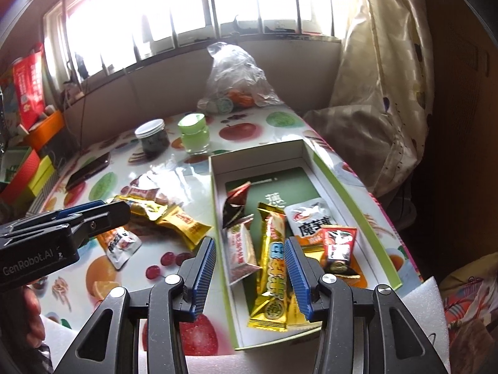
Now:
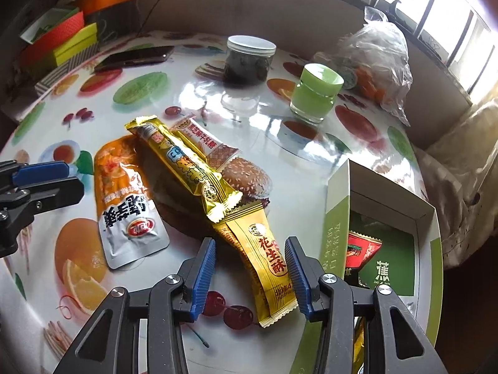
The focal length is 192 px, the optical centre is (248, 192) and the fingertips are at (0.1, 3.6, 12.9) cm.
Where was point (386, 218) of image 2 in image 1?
[271, 169]
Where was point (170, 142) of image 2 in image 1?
[126, 200]
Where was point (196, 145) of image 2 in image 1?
[139, 196]
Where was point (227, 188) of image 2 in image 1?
[158, 206]
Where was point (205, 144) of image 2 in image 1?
[142, 193]
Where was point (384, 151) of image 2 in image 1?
[264, 134]
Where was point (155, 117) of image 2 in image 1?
[116, 195]
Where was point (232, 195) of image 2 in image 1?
[161, 207]
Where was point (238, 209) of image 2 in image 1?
[166, 211]
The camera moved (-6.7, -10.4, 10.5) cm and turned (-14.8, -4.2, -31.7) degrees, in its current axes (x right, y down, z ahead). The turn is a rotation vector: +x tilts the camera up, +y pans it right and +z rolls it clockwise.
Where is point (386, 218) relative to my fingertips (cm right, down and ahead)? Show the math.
In image 1: (271, 169)
Lens distortion: too large to triangulate
Estimated depth ≈ 16.5 cm
Right of the camera ≈ 14.8 cm
Down from the camera ≈ 2.8 cm
Offset = (right, down, depth) - fingertips = (14.8, 2.8, 16.5) - (0.1, 3.6, 12.9) = (14.7, -0.8, 3.6) cm
If I closed now, would that point be between the fingertips? no
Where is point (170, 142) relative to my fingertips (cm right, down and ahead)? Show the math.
In image 1: (126, 200)
Lens distortion: too large to triangulate
Estimated depth ≈ 14.0 cm
Right of the camera ≈ -6.2 cm
Down from the camera ≈ -4.0 cm
Offset = (right, down, depth) - fingertips = (-6.2, -4.0, 14.0) - (0.1, 3.6, 12.9) = (-6.3, -7.6, 1.1) cm
If I closed now, would that point be between the fingertips? no
